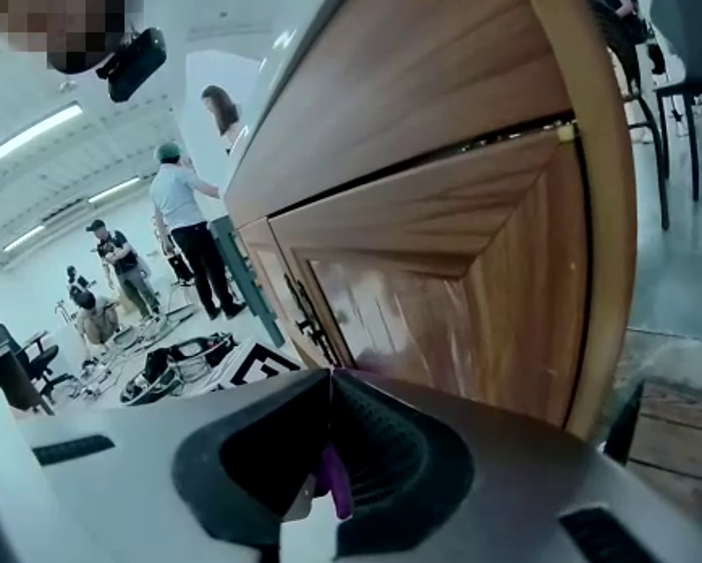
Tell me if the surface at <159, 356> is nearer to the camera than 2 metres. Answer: Yes.
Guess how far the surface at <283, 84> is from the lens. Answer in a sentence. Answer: The estimated depth of the surface at <283, 84> from the camera is 0.114 metres.
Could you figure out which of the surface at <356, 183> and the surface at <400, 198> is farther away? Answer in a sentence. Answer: Ranking the surface at <356, 183> and the surface at <400, 198> by depth, the farther comes out as the surface at <356, 183>.
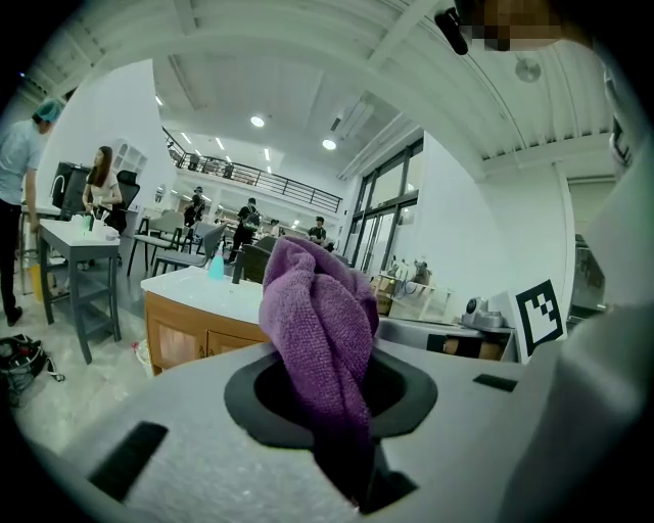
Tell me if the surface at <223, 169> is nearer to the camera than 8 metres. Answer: Yes.
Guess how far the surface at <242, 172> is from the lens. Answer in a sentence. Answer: The estimated depth of the surface at <242, 172> from the camera is 5.178 metres.
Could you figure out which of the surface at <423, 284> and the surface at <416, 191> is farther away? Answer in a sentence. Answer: Ranking the surface at <423, 284> and the surface at <416, 191> by depth, the farther comes out as the surface at <416, 191>.
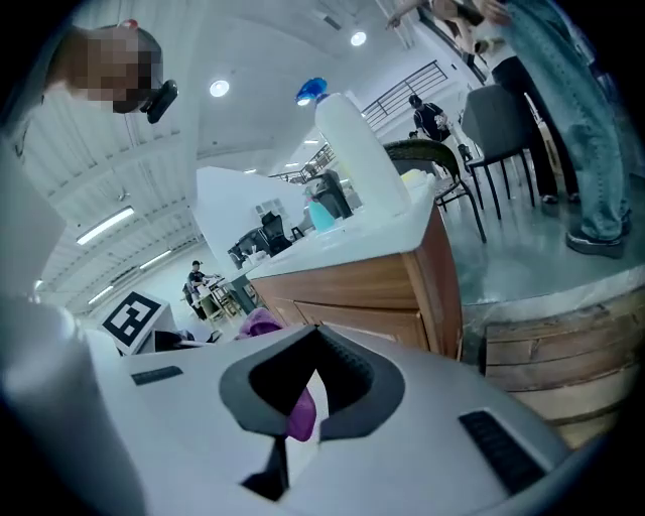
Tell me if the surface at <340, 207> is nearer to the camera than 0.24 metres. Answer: No.
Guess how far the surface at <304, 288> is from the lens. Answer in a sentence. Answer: The estimated depth of the surface at <304, 288> from the camera is 0.284 metres.
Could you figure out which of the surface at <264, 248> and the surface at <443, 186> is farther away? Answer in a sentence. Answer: Ranking the surface at <264, 248> and the surface at <443, 186> by depth, the farther comes out as the surface at <264, 248>.
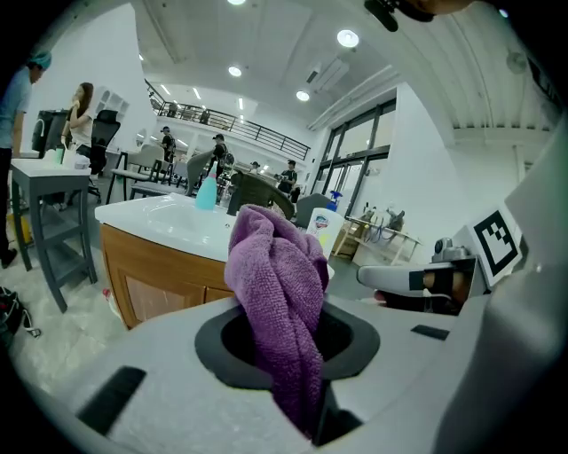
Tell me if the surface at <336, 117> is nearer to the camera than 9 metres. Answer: Yes.
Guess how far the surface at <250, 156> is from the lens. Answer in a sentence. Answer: The estimated depth of the surface at <250, 156> from the camera is 5.220 metres.
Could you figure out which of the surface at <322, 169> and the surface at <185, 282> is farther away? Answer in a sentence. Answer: Ranking the surface at <322, 169> and the surface at <185, 282> by depth, the farther comes out as the surface at <322, 169>.
